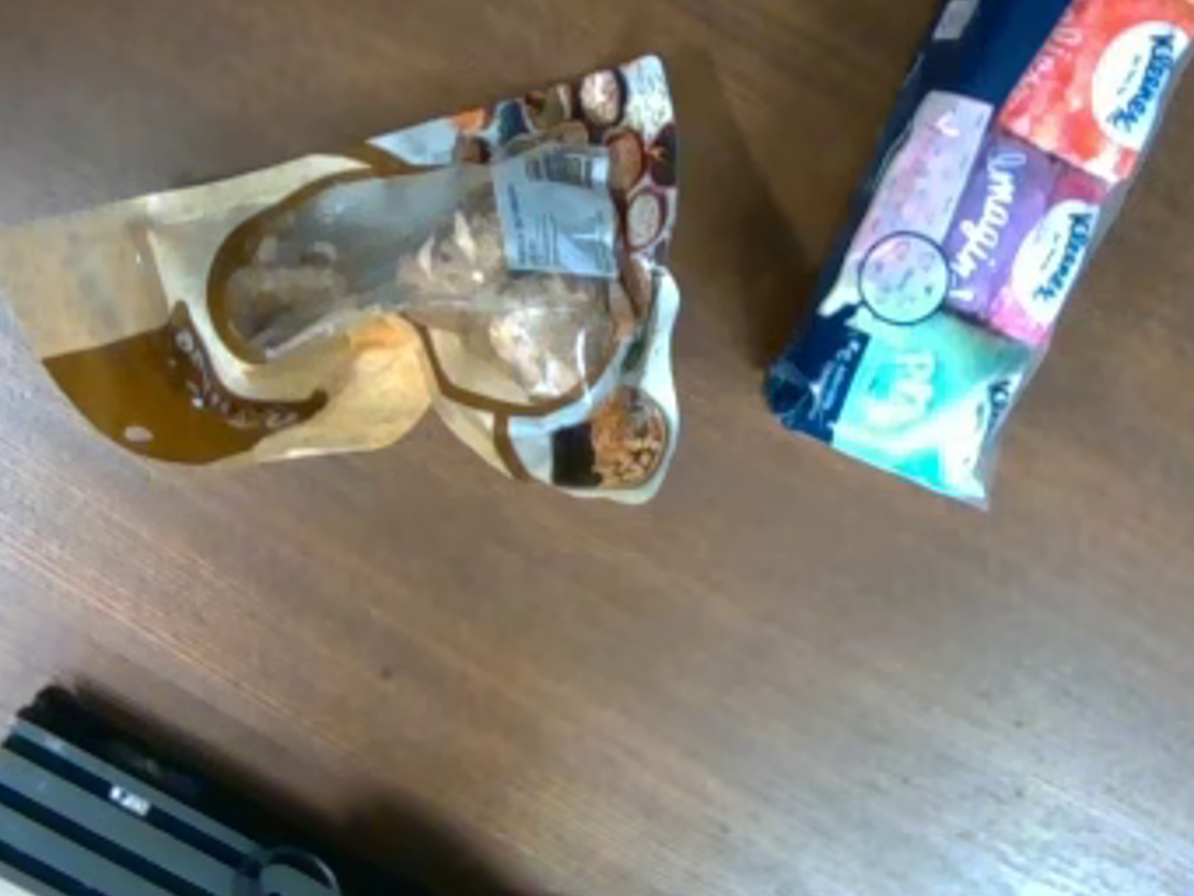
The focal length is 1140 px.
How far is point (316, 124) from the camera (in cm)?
38.5
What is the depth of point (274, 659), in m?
0.413
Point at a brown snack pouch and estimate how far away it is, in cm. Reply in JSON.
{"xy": [327, 292], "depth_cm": 36.1}
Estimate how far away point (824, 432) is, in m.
0.340
